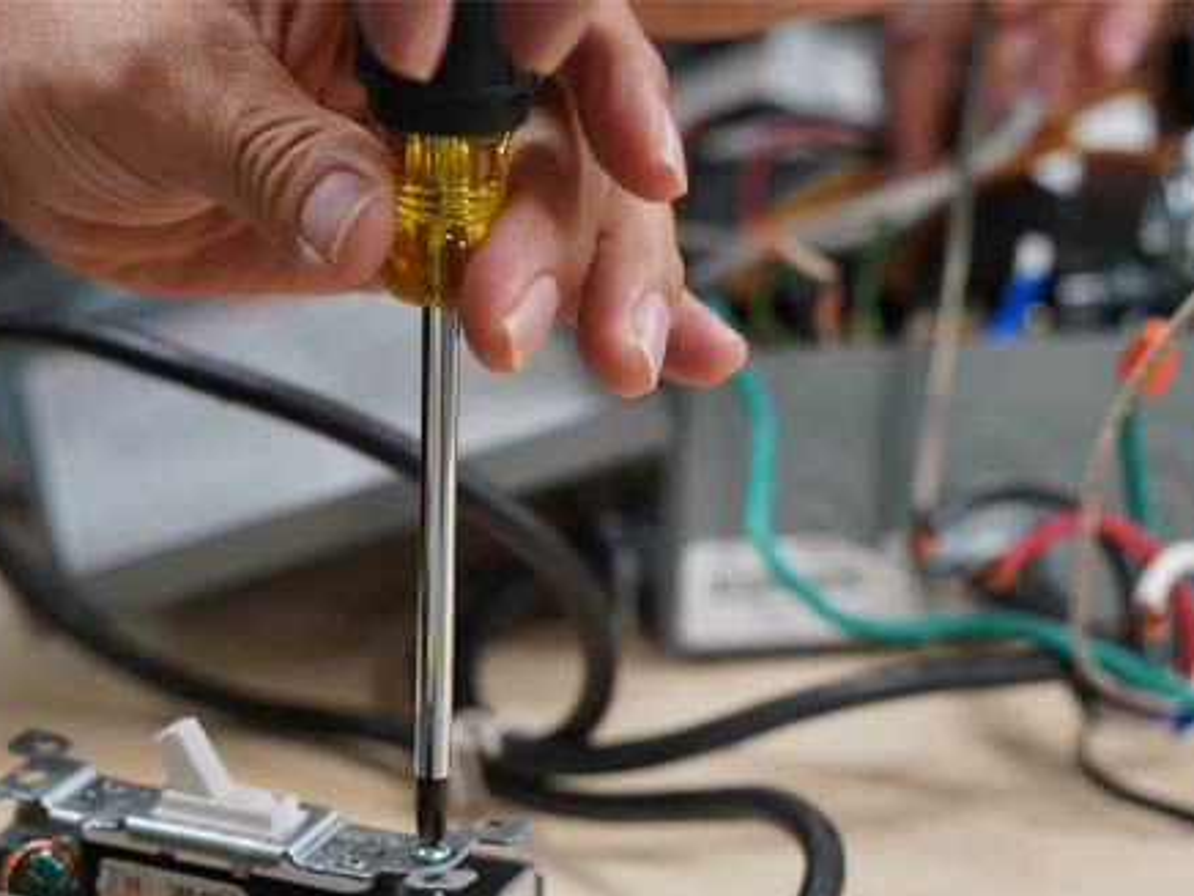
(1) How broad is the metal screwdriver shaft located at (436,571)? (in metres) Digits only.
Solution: 0.006
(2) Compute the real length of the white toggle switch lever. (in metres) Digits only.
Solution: 0.030
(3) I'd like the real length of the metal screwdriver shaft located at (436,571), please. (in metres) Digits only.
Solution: 0.094
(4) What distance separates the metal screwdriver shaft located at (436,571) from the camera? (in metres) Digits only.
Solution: 0.452
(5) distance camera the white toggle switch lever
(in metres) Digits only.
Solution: 0.475
